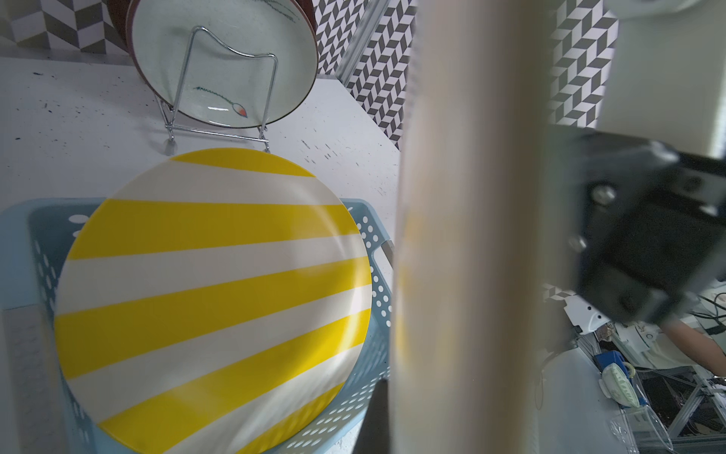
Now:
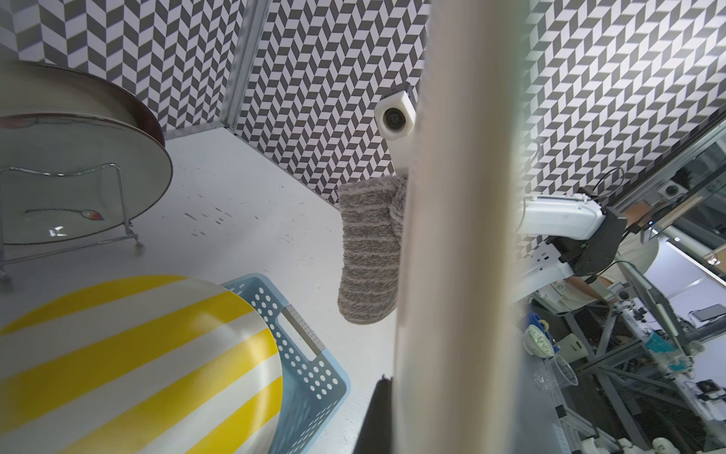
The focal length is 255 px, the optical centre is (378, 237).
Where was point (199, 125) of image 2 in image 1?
[319, 74]
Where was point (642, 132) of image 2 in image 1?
out of view
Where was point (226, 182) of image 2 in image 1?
[333, 128]
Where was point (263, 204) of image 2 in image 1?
[361, 157]
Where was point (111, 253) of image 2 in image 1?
hidden
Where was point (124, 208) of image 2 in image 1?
[266, 109]
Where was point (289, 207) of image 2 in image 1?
[382, 167]
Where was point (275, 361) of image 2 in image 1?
[367, 291]
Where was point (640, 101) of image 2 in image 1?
out of view
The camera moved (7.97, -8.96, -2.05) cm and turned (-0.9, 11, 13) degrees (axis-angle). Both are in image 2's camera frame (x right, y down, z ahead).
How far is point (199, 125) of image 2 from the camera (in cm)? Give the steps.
In image 1: (319, 74)
Lens distortion: small, but non-square pixels can throw off triangulation
Depth ≈ 62.9 cm
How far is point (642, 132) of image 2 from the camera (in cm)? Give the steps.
In image 1: out of view, so can't triangulate
Depth ≈ 59.7 cm
